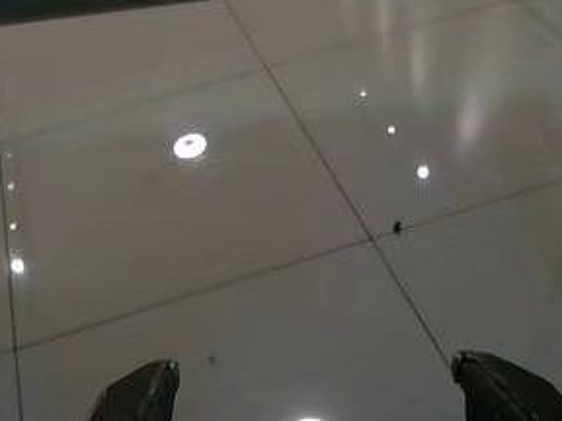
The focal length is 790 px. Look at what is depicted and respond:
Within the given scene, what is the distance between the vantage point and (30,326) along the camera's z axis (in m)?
1.183

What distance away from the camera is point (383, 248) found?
3.896 ft

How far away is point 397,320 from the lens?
1.081 metres

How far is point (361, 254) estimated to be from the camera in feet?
3.894

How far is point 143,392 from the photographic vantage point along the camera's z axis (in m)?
0.095
